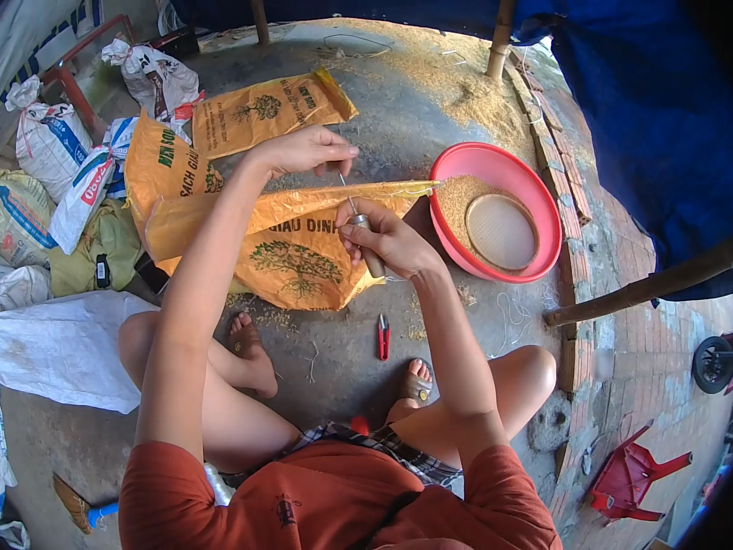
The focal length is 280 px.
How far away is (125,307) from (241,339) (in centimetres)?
36.9

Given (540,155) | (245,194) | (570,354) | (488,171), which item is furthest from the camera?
(540,155)

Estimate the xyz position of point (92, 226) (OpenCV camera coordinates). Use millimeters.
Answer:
(-896, -164, 584)

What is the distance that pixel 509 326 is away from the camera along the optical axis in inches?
30.64

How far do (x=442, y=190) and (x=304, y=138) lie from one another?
658 millimetres

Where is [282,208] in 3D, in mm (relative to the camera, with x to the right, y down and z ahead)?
(-97, -78, 315)

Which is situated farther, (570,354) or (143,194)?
(570,354)

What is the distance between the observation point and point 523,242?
2.766 feet

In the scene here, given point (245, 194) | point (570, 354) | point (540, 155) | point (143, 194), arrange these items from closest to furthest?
point (245, 194)
point (143, 194)
point (570, 354)
point (540, 155)

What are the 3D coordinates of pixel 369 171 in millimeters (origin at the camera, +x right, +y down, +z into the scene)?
(12, -335, 876)

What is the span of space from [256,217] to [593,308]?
2.594ft

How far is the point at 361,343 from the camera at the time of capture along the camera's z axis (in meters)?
0.718

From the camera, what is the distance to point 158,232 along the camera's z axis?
1.006 feet

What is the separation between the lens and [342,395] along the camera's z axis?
662 millimetres

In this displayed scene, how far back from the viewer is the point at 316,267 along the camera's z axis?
0.537 meters

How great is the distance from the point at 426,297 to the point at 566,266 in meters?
0.798

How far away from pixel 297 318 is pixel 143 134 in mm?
577

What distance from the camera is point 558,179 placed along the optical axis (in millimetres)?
923

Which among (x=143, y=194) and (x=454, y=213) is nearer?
(x=143, y=194)

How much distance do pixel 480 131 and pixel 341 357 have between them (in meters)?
1.051

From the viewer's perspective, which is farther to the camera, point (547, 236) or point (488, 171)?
point (488, 171)

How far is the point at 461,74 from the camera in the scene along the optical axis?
1.190m

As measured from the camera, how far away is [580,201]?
0.905 meters
